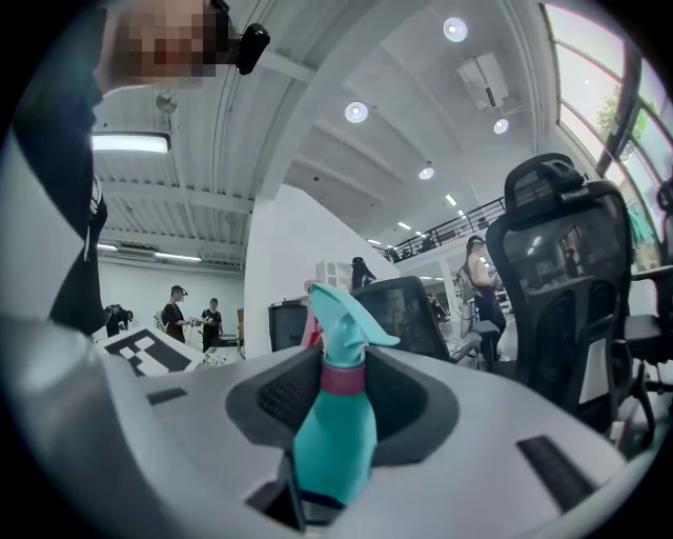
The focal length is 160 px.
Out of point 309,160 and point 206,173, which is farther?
point 309,160

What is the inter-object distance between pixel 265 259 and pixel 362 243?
2.783 m

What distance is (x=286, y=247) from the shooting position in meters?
2.689

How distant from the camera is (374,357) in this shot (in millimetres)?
94

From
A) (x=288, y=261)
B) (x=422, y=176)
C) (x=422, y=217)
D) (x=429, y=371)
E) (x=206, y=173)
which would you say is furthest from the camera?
(x=422, y=217)

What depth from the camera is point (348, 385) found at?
9.5 cm

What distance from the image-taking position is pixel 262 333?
1.446 metres

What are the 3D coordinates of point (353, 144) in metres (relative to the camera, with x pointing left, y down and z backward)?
(-0.292, -3.424, -3.749)

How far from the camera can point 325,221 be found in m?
3.489

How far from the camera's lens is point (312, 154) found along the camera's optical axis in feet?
12.638

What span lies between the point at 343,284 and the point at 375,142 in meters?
3.984

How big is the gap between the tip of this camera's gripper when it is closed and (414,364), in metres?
0.056

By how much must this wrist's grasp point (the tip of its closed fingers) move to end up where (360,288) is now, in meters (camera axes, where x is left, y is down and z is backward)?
(-0.086, 0.042, -0.626)

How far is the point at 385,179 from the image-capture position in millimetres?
5068

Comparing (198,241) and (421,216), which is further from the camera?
(421,216)

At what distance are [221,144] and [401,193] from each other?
6.007 meters

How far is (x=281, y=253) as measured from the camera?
2585 millimetres

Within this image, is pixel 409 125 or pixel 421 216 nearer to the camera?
pixel 409 125

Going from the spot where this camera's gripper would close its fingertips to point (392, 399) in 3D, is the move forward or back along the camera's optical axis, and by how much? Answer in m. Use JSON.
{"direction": "back", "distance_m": 0.032}

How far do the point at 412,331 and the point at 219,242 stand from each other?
4.142 meters

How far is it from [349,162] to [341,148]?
551mm

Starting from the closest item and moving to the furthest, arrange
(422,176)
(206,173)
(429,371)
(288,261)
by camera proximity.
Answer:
(429,371), (206,173), (288,261), (422,176)

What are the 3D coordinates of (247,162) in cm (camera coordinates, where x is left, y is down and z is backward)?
(113.8, -126.1, -152.1)

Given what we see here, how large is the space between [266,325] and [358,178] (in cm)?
515.5

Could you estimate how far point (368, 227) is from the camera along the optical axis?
21.995 ft

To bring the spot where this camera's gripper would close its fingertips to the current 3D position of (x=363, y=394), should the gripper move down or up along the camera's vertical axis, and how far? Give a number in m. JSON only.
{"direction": "down", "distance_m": 0.037}

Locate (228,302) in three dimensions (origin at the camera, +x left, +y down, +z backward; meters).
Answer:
(2.954, 0.882, -3.542)
